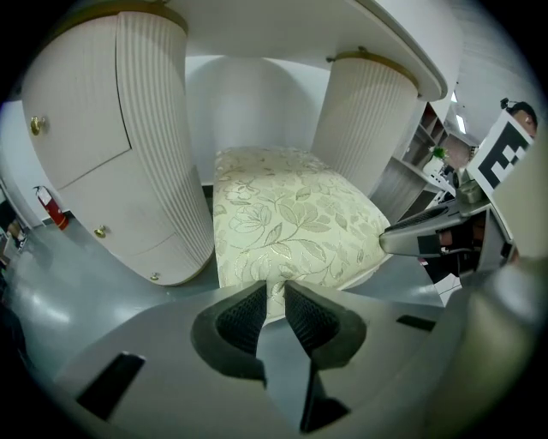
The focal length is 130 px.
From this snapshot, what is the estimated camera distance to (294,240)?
0.415 ft

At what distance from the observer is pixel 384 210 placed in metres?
0.96

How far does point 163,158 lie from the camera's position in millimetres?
190

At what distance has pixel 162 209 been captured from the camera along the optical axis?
0.742 feet

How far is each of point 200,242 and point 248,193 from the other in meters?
0.35

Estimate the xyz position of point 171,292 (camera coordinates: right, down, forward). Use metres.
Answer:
(-0.403, 0.289, 0.373)

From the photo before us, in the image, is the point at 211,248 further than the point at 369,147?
Yes

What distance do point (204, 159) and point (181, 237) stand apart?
466 millimetres

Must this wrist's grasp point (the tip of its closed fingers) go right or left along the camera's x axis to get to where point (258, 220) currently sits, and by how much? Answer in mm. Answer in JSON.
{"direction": "left", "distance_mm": 27}

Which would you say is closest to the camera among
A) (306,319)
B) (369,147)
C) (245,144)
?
(306,319)

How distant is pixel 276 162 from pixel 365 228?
0.18 meters

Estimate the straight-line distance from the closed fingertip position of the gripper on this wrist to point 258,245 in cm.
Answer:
3.8

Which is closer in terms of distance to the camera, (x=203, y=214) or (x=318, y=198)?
(x=318, y=198)

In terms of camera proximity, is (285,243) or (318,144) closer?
(285,243)

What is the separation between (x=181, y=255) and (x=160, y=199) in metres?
0.20

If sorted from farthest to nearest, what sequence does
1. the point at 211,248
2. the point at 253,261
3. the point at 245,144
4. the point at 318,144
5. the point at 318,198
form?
the point at 245,144 → the point at 211,248 → the point at 318,144 → the point at 318,198 → the point at 253,261

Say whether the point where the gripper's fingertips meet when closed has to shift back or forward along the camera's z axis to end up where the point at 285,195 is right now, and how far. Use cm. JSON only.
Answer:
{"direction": "forward", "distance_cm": 4.6}

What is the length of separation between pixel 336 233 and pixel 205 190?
29.67 inches

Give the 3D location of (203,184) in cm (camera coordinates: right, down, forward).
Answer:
(-42.9, -19.1, 68.3)

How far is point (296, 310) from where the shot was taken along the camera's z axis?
8.8 cm

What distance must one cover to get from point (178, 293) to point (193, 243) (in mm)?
234

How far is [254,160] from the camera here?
214mm

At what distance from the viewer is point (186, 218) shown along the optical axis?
309 millimetres

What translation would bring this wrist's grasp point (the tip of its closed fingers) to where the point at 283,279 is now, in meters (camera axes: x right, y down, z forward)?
(-0.002, 0.003, 0.002)

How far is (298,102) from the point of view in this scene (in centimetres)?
49.7

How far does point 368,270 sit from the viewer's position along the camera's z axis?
13.6 cm

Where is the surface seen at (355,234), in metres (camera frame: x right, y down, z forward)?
(0.095, 0.020, 0.141)
